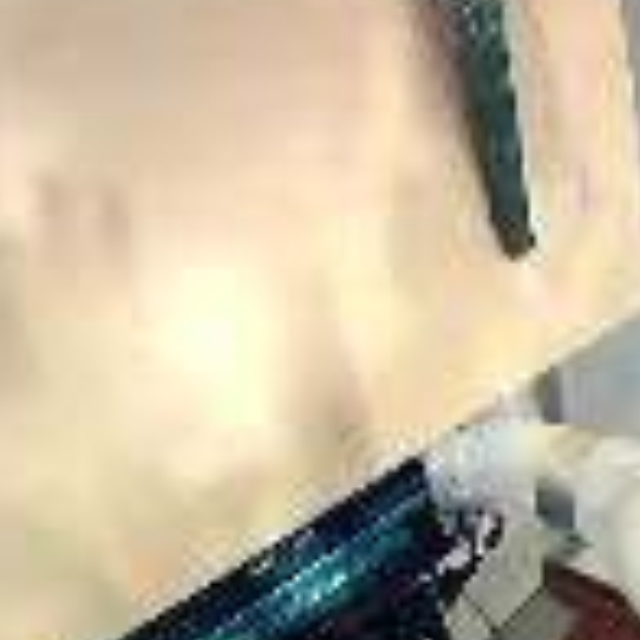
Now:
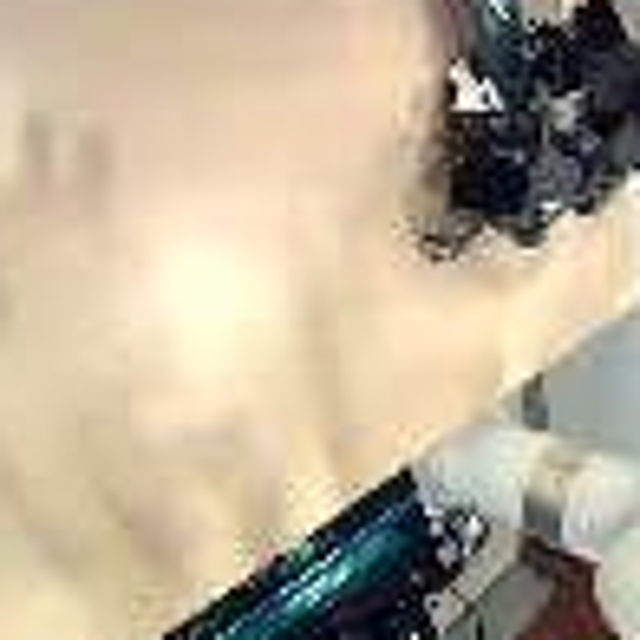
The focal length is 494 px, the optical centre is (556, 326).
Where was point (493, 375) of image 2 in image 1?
[503, 369]
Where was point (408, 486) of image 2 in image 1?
[417, 479]
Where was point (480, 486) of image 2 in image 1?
[492, 478]
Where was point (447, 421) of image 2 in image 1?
[457, 416]
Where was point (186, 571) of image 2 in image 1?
[183, 550]
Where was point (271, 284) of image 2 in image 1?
[274, 265]
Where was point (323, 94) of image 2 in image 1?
[323, 90]
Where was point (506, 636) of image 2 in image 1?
out of view
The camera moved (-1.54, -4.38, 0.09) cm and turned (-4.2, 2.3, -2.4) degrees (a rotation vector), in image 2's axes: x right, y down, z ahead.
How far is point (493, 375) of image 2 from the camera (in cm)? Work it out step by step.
In image 1: (503, 369)
Lens distortion: small
Corrected for the turn = (503, 369) rotated by (4.2, -2.3, 2.4) degrees = (482, 330)
Shift in y = 330 - 375 = -45 px
Pixels from centre = 330 - 326 = 4 px
Depth = (focal length * move down - pixels from centre * move ahead) / shift = (494 * (-4.38) - 4 * 0.09) / (-45) = (-2163.72 - 0.36) / (-45) = -2164.08 / (-45) = 48.1 cm
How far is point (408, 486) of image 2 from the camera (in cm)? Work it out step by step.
In image 1: (417, 479)
Lens distortion: too large to triangulate
Depth by eye ≈ 45.5 cm
